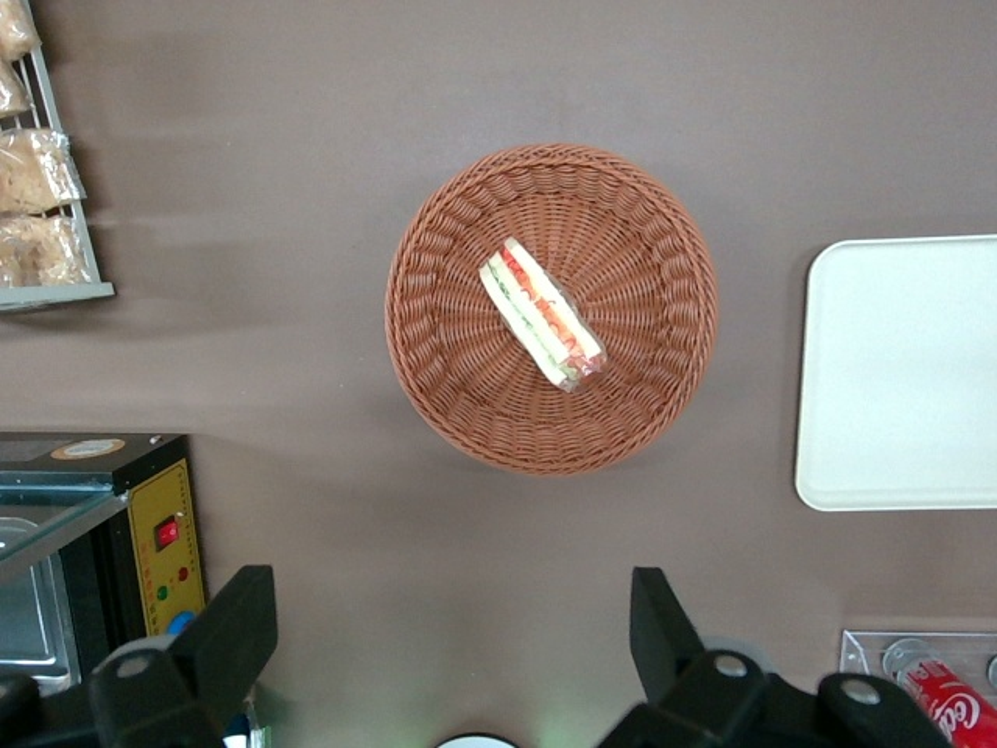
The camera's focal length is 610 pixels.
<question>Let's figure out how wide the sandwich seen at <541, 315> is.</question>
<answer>about 5.1 centimeters</answer>
